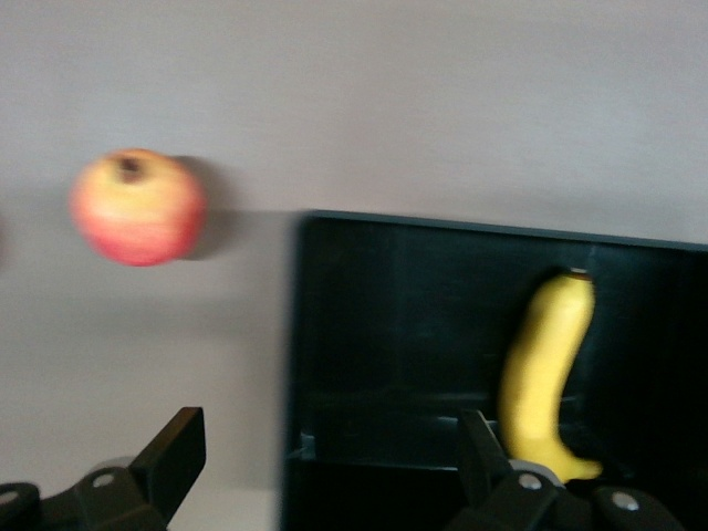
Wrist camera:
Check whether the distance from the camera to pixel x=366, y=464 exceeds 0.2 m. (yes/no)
yes

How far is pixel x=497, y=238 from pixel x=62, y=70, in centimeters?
approx. 34.5 cm

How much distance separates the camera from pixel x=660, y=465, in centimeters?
approx. 36.3 cm

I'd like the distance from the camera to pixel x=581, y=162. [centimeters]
approx. 32.7 cm

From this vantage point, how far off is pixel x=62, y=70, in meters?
approx. 0.306 m

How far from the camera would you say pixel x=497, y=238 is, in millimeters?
approx. 338 mm

